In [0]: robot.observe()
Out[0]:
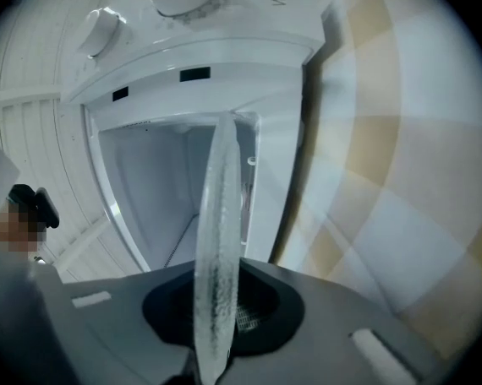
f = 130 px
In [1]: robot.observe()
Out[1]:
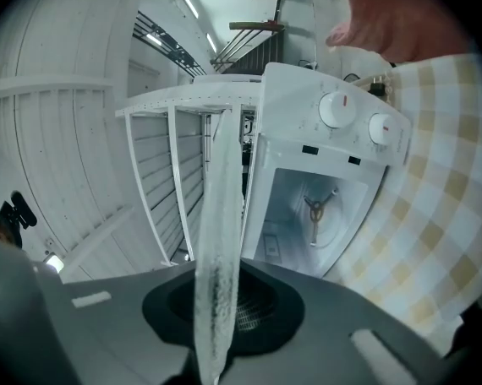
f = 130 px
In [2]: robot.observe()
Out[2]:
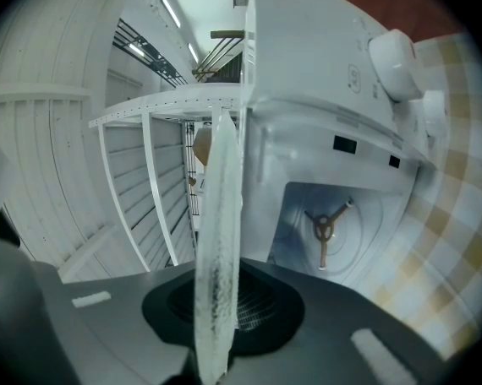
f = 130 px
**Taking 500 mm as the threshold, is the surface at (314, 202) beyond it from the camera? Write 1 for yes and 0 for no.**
0

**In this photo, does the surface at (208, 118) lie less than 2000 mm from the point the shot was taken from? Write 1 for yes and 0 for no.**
1

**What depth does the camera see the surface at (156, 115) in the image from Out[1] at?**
1023 mm, roughly.

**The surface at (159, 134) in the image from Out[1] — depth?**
It's 1145 mm away.

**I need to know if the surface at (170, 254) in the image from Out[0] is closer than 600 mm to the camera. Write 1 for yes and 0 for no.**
1

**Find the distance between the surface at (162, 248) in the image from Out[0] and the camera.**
Maybe 247 mm.

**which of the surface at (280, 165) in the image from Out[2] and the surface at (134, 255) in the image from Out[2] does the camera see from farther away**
The surface at (134, 255) in the image from Out[2], by depth.

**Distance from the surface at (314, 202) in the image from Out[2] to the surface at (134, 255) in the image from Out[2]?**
Approximately 3153 mm.

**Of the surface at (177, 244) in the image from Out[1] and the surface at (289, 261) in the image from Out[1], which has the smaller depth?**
The surface at (289, 261) in the image from Out[1] is nearer.

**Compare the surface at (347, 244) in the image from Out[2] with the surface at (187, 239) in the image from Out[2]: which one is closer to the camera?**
The surface at (347, 244) in the image from Out[2] is nearer.

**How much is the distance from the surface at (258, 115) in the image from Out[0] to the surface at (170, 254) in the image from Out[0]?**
Around 337 mm, point to point.

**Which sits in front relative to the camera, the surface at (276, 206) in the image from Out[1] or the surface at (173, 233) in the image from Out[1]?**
Looks like the surface at (276, 206) in the image from Out[1].

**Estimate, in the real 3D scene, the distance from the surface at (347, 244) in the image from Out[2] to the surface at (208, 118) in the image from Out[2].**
Looks like 1298 mm.

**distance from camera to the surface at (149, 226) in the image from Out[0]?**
209 mm from the camera.

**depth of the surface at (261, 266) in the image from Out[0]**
The camera is 81 mm from the surface at (261, 266) in the image from Out[0].

